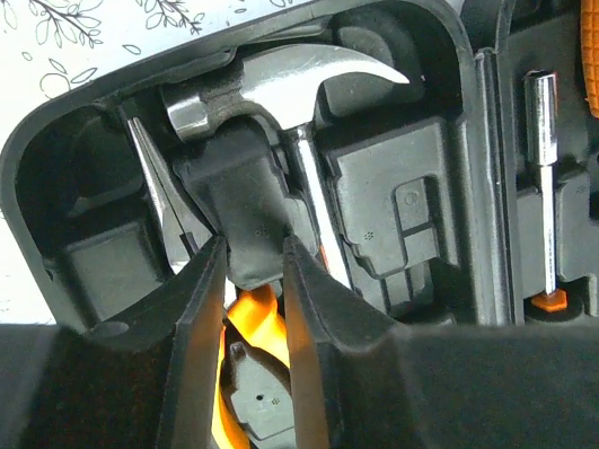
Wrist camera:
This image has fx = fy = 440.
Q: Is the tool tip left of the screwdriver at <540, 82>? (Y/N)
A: Y
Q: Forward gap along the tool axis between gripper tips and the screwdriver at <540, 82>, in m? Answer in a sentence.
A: Measured along the approach axis, the fingertips are short of the screwdriver at <540, 82> by 0.041 m.
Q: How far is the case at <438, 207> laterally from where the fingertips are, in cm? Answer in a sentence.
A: The left/right gap between the gripper fingers and the case at <438, 207> measures 6.5 cm to the right.
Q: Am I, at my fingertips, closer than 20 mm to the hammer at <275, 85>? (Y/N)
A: N
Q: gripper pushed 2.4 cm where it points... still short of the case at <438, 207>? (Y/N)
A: N
